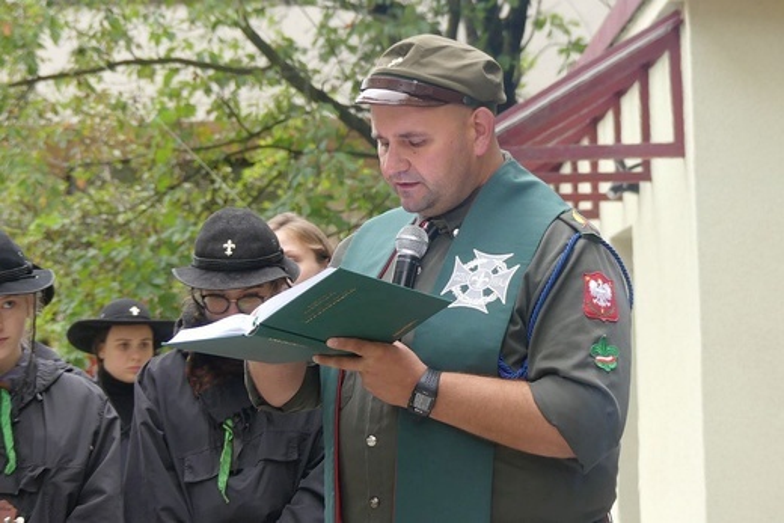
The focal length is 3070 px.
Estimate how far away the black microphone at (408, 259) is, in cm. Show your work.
Opposite edges: (417, 224), (397, 285)
Actual size across the line of sight: about 14.6 cm
Size in pixels = sqrt((417 - 397)^2 + (285 - 224)^2) = 64 px
Depth = focal length * actual size / size in pixels = 3070 * 14.6 / 64 = 700.3 cm
